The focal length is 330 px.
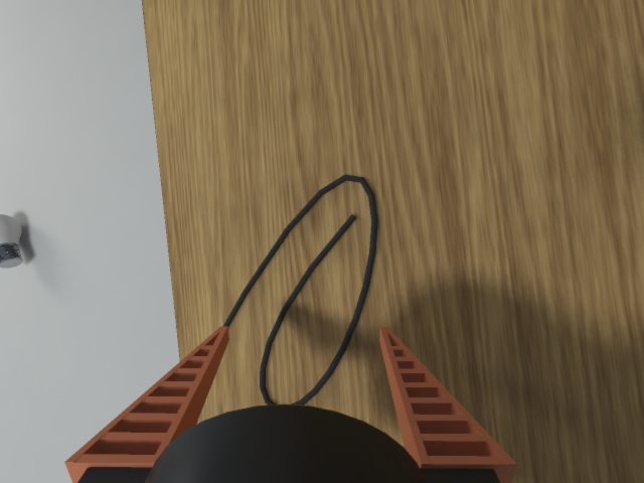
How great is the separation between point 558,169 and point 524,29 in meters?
0.078

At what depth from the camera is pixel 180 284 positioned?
244 millimetres

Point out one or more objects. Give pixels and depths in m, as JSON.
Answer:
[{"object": "bulb", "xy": [9, 242], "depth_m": 0.291}]

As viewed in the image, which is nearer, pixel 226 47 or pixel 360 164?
pixel 360 164

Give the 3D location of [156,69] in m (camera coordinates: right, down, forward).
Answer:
(-0.133, -0.137, 0.263)

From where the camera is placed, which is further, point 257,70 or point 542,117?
point 257,70

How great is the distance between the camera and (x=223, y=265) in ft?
0.762

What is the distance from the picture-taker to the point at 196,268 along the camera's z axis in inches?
9.45

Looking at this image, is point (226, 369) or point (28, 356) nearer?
point (226, 369)

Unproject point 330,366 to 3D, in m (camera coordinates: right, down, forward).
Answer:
(0.005, 0.076, 0.199)

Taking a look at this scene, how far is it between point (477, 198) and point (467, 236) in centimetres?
2.1

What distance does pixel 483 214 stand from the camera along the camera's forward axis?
0.178 m

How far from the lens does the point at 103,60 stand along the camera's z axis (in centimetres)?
28.4

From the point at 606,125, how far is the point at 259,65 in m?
0.207

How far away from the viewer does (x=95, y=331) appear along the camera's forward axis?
0.891 ft

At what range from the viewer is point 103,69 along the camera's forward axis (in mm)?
283

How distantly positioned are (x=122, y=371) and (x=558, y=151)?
329mm

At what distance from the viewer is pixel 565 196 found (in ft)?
0.543
